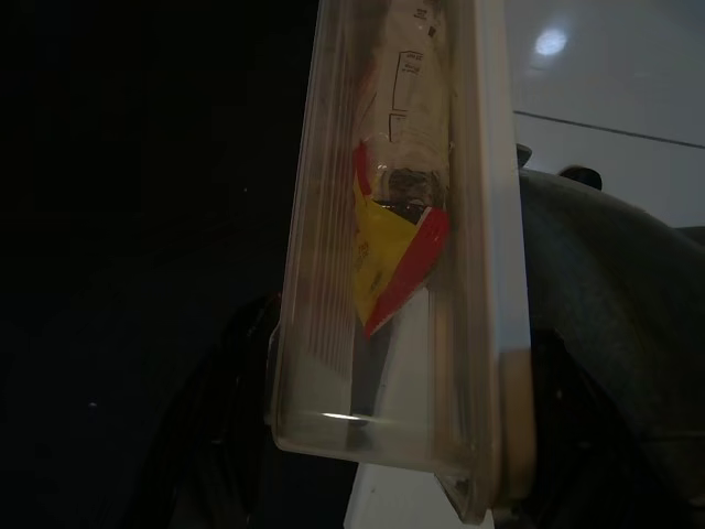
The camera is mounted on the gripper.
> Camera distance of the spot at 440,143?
It's roughly 13.2 cm from the lens.
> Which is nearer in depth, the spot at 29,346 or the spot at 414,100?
The spot at 414,100, it seems.
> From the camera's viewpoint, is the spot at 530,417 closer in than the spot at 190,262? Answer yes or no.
Yes.
